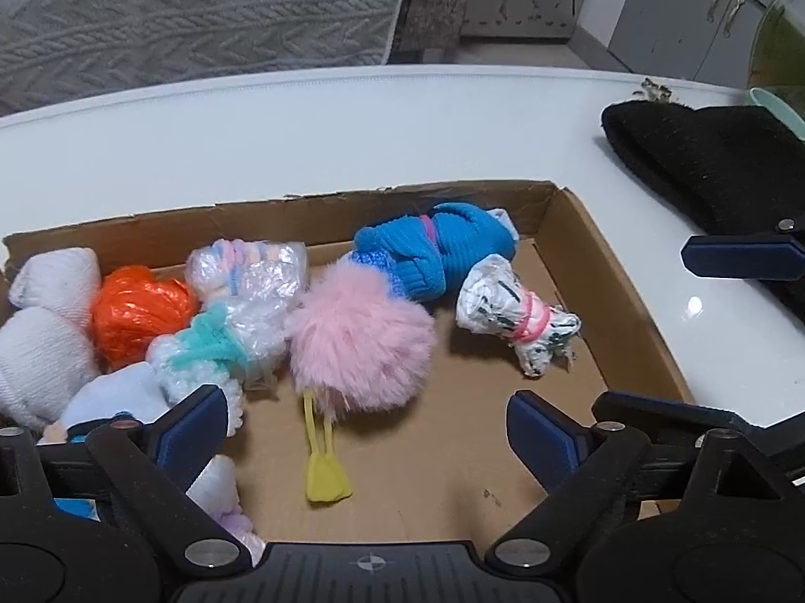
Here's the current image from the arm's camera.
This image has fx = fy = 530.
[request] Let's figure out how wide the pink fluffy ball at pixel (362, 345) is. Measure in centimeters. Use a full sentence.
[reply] The true width of the pink fluffy ball at pixel (362, 345) is 6 cm.
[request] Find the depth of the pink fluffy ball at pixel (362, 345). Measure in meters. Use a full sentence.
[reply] The pink fluffy ball at pixel (362, 345) appears at a camera distance of 0.21 m.
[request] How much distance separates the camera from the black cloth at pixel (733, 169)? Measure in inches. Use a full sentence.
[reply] The camera sees the black cloth at pixel (733, 169) at a depth of 13 in.
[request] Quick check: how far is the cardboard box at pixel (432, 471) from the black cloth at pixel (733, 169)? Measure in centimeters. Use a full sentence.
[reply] distance from the cardboard box at pixel (432, 471) to the black cloth at pixel (733, 169) is roughly 33 cm
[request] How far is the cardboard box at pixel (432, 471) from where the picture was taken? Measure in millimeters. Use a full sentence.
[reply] The cardboard box at pixel (432, 471) lies at roughly 231 mm from the camera.
